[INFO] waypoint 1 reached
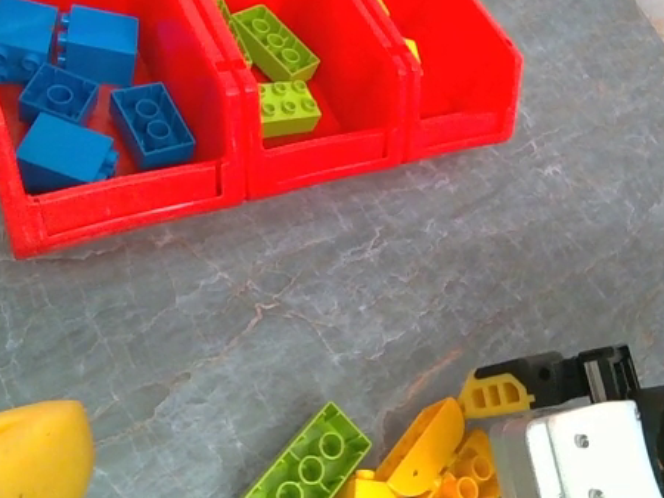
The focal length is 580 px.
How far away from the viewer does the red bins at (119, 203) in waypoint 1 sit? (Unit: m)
About 0.293 m

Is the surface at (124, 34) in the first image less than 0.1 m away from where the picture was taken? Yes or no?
No

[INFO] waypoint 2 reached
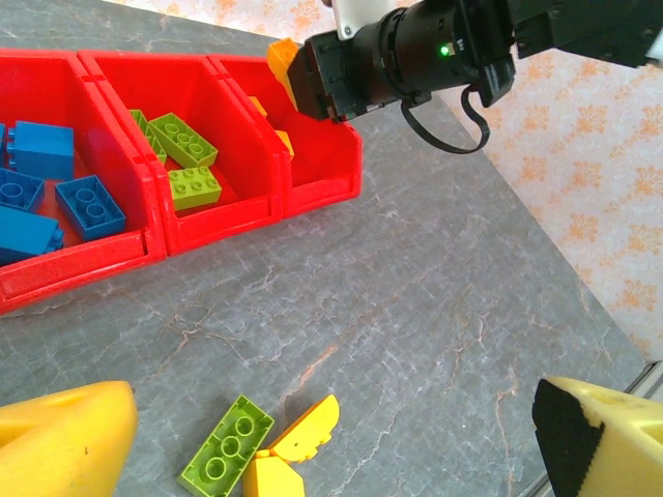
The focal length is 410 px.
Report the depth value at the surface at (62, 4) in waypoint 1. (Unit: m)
About 0.360 m

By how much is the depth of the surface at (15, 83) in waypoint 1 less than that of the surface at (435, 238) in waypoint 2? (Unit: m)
0.217 m

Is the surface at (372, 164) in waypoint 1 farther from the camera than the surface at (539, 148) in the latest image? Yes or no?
No

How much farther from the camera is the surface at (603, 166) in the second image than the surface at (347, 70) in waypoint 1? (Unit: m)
0.279 m

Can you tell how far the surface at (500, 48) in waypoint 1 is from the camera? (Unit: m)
About 0.438 m

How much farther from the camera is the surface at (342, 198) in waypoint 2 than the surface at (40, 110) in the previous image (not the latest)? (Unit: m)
0.141 m

